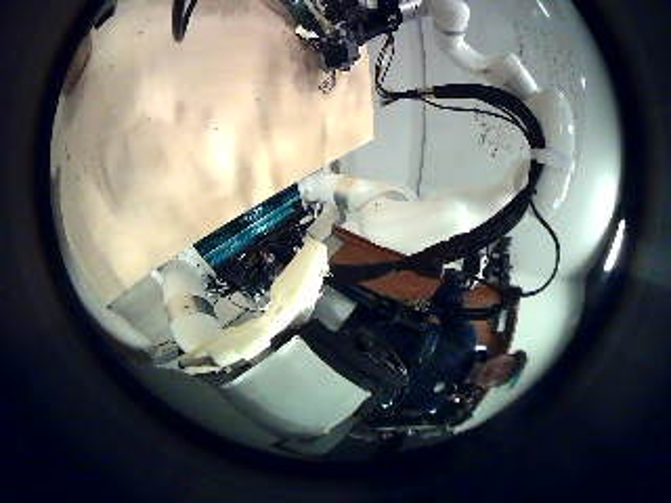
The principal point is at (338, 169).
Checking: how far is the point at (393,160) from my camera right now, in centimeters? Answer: 120.7
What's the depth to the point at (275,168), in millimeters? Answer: 358
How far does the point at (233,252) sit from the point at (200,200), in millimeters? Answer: 194
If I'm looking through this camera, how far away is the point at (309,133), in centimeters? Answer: 41.8
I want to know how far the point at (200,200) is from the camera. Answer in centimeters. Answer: 23.1
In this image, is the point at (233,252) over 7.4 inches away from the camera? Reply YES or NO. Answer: YES
